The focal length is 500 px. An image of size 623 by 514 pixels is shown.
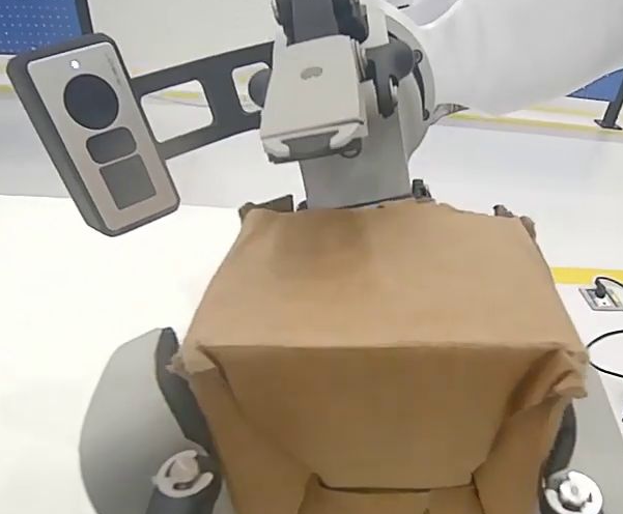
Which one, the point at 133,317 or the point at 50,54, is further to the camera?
the point at 133,317

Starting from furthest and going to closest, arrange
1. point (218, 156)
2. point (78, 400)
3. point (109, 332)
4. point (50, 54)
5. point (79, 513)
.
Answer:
point (218, 156) → point (109, 332) → point (78, 400) → point (79, 513) → point (50, 54)

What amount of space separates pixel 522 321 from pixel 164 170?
171mm

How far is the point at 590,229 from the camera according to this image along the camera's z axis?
1938 millimetres

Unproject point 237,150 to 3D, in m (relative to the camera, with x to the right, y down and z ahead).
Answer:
(-0.310, -0.447, 2.347)

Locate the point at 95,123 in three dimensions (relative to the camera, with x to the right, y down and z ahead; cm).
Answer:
(-7.7, -4.7, 20.3)

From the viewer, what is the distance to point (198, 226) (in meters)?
0.533

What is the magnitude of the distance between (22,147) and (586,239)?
2.300 metres

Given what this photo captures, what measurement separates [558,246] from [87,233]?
1730 millimetres

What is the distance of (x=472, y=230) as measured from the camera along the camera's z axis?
4.69 inches

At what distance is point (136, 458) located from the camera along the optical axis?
9.0 cm

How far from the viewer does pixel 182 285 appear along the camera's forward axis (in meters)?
0.449

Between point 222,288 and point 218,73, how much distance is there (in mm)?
162

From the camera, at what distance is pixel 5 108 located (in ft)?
8.667

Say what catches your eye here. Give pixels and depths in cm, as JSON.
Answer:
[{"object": "carton", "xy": [374, 311], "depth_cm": 9.3}]

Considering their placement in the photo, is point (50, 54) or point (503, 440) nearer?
point (503, 440)

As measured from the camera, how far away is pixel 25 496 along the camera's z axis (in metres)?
0.274

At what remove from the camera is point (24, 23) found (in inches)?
111.12
